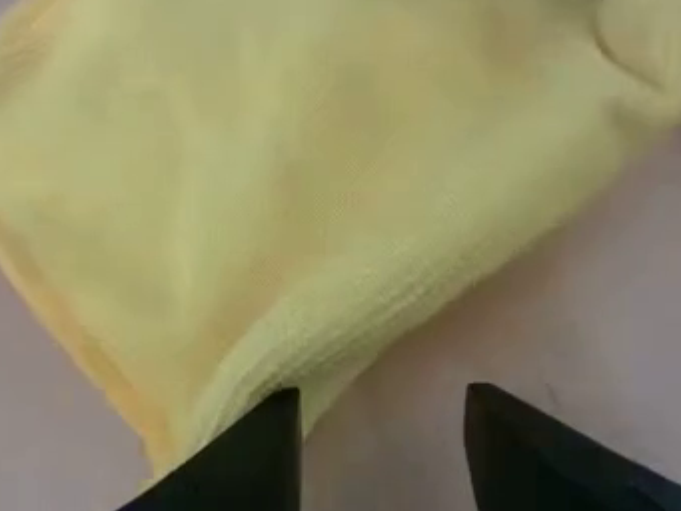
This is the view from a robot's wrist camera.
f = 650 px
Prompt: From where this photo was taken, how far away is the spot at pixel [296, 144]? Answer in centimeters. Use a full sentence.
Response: Along the camera's viewing axis, the spot at pixel [296, 144] is 13.7 centimeters out.

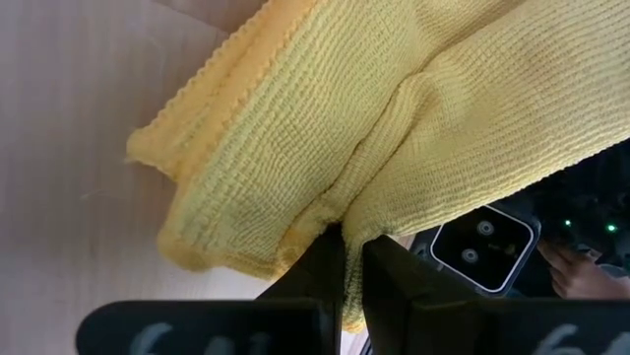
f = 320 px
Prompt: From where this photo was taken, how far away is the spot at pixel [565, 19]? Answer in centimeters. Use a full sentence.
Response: Along the camera's viewing axis, the spot at pixel [565, 19] is 8.7 centimeters out.

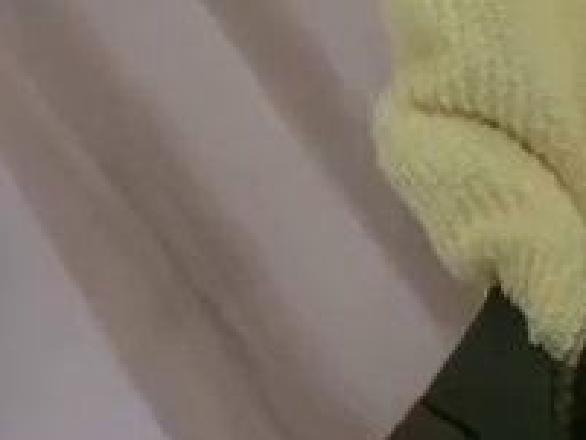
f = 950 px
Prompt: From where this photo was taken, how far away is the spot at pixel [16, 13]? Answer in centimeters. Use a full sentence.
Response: Along the camera's viewing axis, the spot at pixel [16, 13] is 17.9 centimeters out.

